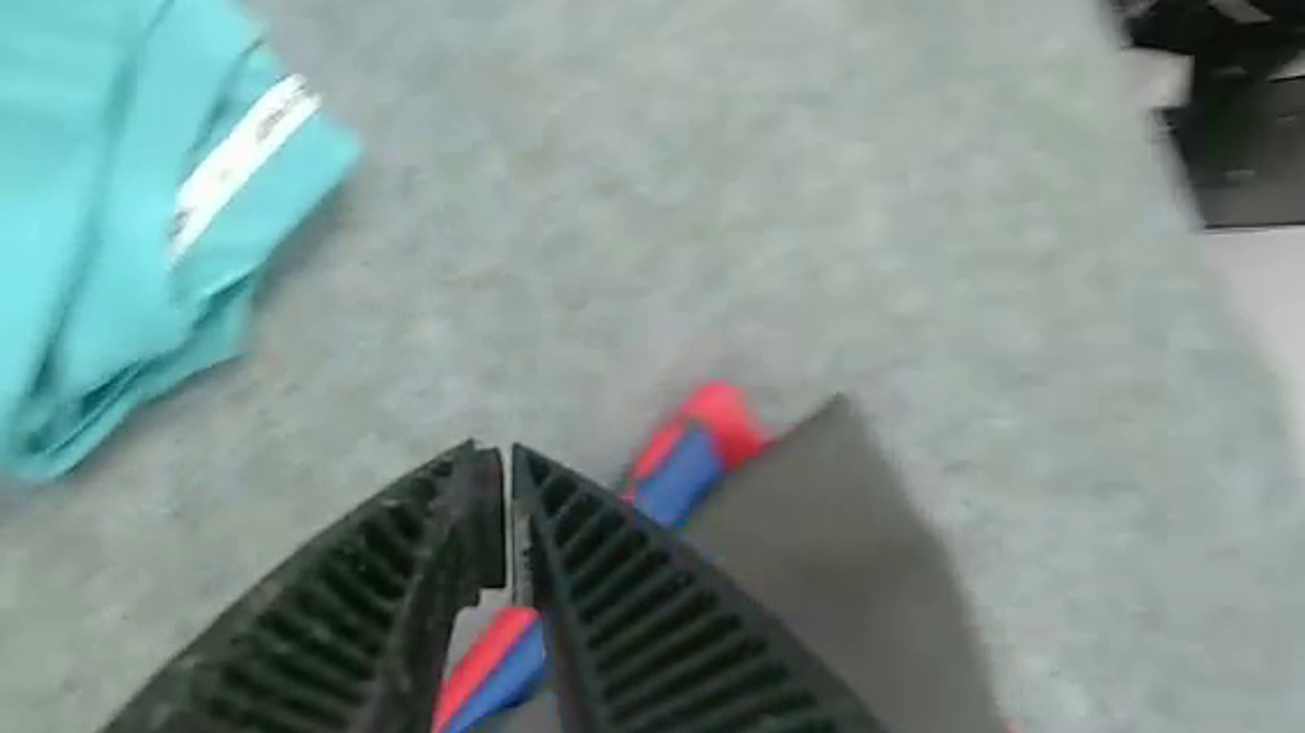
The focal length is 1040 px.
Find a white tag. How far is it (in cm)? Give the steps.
Pixel: (290, 102)
Edge pixels: (173, 227), (305, 86)
Span in the image = √((305 - 173)² + (227 - 86)²) = 193 px
Actual span ≈ 4.8 cm
Distance = focal length × actual span / span in the image = 1040 × 4.8 / 193 = 25.9 cm
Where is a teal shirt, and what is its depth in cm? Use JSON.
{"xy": [51, 63], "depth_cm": 24.2}
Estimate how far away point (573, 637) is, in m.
0.100
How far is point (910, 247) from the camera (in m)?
0.350
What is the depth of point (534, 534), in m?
0.120
